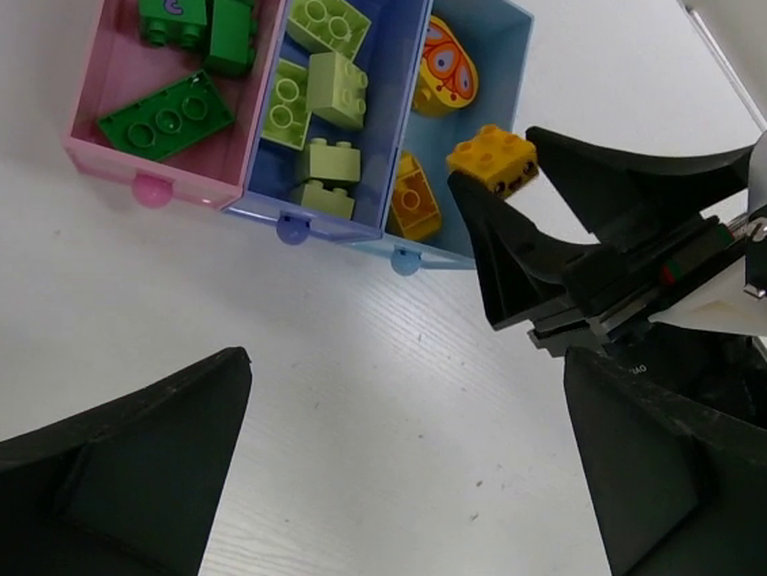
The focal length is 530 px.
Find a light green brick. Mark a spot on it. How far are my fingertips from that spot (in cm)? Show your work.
Where the fingertips would meet: pixel (403, 359), depth ~ 14.9 cm
Light green brick: pixel (336, 83), depth ~ 29.9 cm
Ahead = object depth - fingertip depth = 29.9 - 14.9 = 15.0 cm
Right of the fingertips ~ -4.4 cm
Down from the fingertips ~ -14.0 cm
Distance = sqrt(ahead**2 + right**2 + down**2) = sqrt(15.0**2 + (-4.4)**2 + (-14.0)**2) = 21.0 cm
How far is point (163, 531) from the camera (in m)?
0.104
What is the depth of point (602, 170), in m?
0.233
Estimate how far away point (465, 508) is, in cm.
41.3
